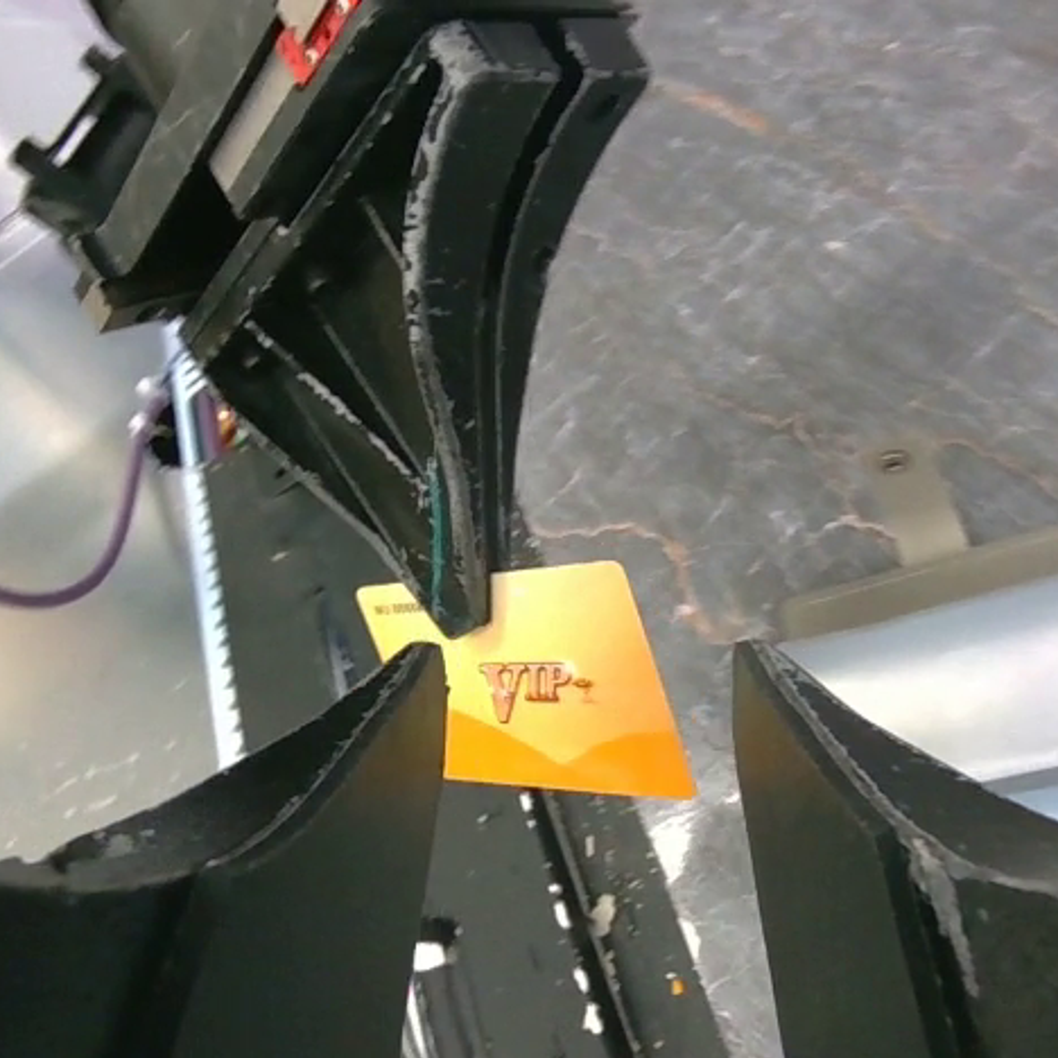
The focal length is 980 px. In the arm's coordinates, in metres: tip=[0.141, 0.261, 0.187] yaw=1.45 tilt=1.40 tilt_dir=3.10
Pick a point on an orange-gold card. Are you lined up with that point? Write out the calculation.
Orange-gold card: at (557, 699)
Going straight down, the gripper lands at: (833, 860)
Error right in the image ≈ -0.030 m
Error up in the image ≈ 0.014 m
Image right, in the arm's axes = (cos(yaw), sin(yaw)) = (cos(1.45), sin(1.45)) = (0.121, 0.993)
Image up, in the arm's axes = (-sin(yaw), cos(yaw)) = (-0.993, 0.121)
Move = error right × image right + error up × image up = -0.030 × (0.121, 0.993) + 0.014 × (-0.993, 0.121) = (-0.018, -0.028) m
Target = tip + move = (0.141, 0.261) + (-0.018, -0.028) = (0.123, 0.233) m
Distance to move = √((-0.018)² + (-0.028)²) = 0.033 m
Lined up (within 0.02 m)? 0.033 ≥ 0.02, so no
